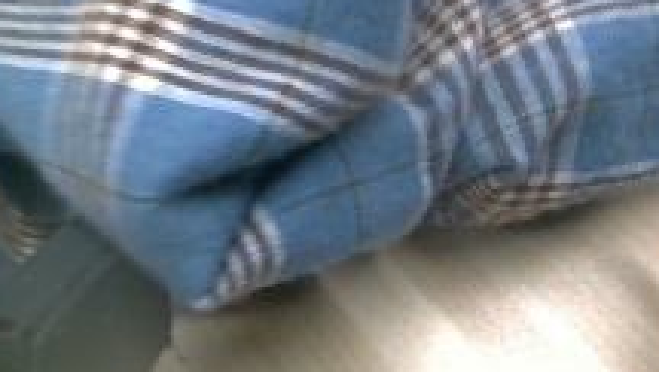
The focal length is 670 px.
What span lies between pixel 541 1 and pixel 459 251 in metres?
0.045

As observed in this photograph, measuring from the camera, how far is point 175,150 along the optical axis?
7.3 centimetres

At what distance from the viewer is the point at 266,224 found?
8.0cm

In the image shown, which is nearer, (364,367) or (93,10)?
(93,10)

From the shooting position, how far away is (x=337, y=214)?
0.082m

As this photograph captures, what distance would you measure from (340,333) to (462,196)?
31 millimetres

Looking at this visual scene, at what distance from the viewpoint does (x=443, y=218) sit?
0.368 ft

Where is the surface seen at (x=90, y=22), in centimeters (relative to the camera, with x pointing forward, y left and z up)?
(7.6, 2.7, 1.9)

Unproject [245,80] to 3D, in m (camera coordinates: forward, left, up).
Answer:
(0.073, 0.009, 0.011)

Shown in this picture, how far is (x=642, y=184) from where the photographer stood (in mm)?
109

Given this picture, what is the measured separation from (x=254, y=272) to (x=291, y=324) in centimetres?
3.6

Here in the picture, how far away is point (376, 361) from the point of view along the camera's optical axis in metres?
0.111

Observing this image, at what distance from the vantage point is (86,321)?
71 mm

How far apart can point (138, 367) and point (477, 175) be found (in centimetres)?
5.4

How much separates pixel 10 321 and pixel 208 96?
0.098ft

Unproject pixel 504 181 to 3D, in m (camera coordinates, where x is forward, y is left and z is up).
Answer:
(0.100, -0.027, 0.001)

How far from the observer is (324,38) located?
7.2 cm

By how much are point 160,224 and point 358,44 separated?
29 mm

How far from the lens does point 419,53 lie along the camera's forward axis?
8.8 cm

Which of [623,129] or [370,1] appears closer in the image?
[370,1]

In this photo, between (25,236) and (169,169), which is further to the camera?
(25,236)
